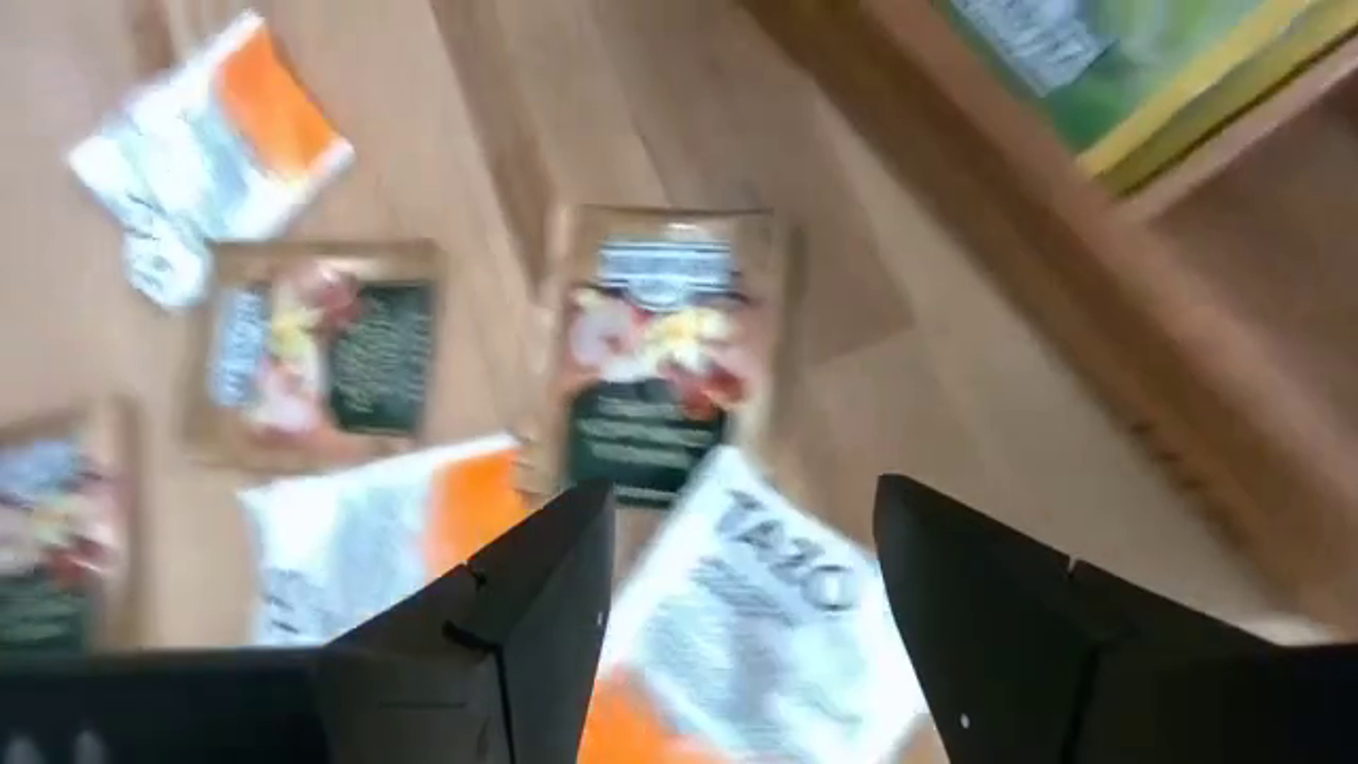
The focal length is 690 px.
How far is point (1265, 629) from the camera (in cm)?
13.7
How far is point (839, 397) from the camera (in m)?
0.161
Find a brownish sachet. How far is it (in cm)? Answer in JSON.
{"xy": [319, 317], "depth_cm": 19.0}
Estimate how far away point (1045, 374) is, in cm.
15.2
